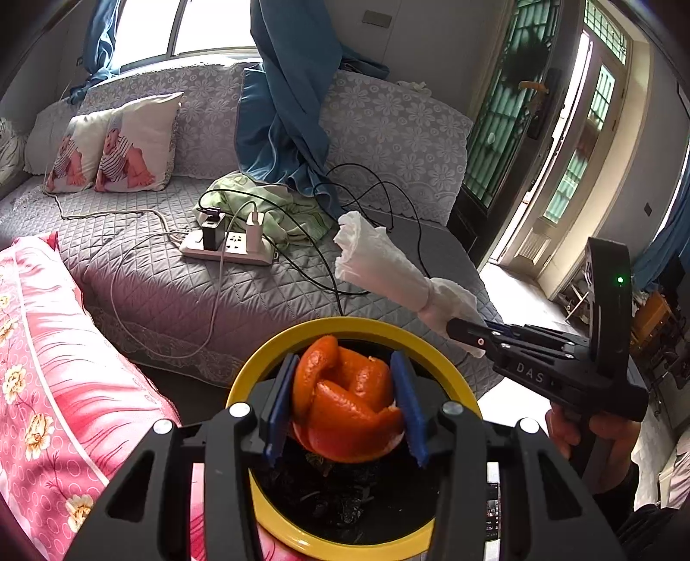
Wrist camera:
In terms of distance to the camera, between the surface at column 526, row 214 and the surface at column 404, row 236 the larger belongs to the surface at column 526, row 214.
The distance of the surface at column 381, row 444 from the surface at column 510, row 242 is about 2060 millimeters.
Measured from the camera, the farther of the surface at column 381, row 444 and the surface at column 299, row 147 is the surface at column 299, row 147.
